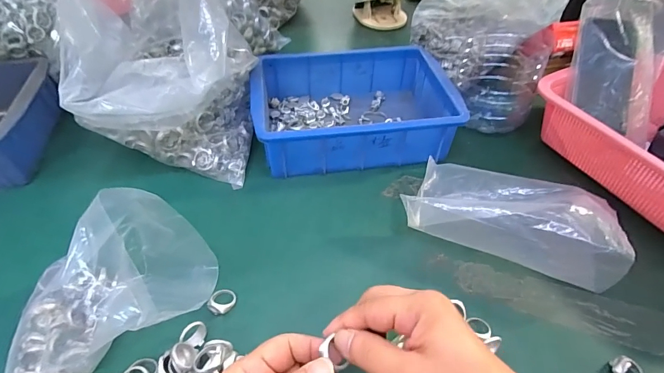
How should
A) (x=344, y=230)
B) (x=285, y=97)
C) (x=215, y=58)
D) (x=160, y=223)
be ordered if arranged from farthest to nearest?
(x=285, y=97) → (x=344, y=230) → (x=215, y=58) → (x=160, y=223)

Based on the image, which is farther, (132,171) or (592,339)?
(132,171)

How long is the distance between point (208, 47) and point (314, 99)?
215mm

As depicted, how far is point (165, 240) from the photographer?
30.6cm

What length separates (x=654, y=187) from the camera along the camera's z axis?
36.9 cm

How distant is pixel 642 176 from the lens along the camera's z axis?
377 millimetres

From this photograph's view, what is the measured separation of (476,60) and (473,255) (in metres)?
0.296

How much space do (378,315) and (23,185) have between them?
0.441m

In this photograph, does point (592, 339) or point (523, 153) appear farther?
point (523, 153)

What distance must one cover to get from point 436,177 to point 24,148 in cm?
47.7

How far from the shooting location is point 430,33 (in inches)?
20.61

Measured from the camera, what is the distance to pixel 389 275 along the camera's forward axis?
0.360 m

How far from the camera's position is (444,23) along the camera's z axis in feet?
1.771

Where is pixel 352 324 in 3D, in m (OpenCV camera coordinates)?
(0.013, 0.090, 0.239)

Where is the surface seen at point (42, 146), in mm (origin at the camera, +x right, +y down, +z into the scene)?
(-362, -50, 461)

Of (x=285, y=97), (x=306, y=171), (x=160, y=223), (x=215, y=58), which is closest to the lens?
(x=160, y=223)

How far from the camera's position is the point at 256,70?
0.474 meters

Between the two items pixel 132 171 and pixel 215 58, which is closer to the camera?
pixel 215 58

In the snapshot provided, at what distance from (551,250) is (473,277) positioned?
73 millimetres

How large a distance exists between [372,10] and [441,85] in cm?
35.0

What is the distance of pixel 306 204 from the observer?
0.422 m

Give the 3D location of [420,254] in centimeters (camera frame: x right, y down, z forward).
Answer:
(8.9, 6.8, 37.1)

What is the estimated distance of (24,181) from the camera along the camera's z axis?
426mm
